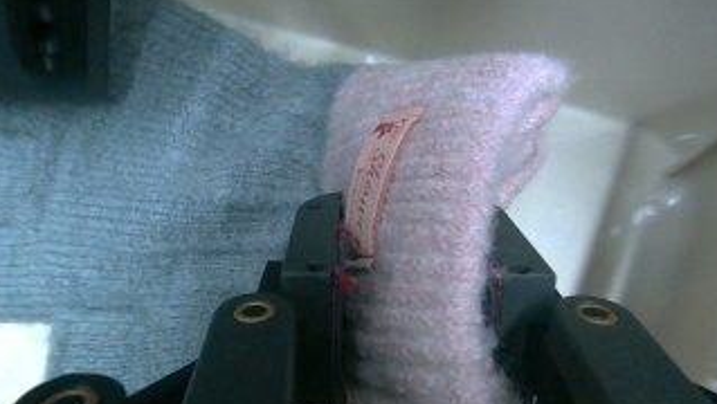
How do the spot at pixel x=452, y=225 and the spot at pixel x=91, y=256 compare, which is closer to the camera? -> The spot at pixel x=452, y=225, it seems.
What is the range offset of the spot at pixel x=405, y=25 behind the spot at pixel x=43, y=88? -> Roughly 0.076 metres farther from the camera.
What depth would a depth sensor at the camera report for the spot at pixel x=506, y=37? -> Roughly 0.148 metres.
